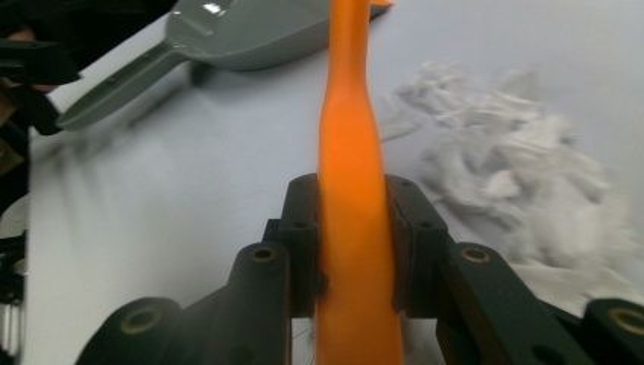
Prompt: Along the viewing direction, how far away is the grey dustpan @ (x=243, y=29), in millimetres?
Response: 300 millimetres.

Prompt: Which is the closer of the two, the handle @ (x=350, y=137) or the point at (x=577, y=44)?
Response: The handle @ (x=350, y=137).

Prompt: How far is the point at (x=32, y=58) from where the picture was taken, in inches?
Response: 7.0 inches.

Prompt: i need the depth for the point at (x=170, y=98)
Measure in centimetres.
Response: 28.8 centimetres.

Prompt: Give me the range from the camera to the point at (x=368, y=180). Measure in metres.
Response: 0.093 metres.

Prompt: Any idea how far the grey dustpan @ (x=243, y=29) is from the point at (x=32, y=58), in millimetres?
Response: 166 millimetres.

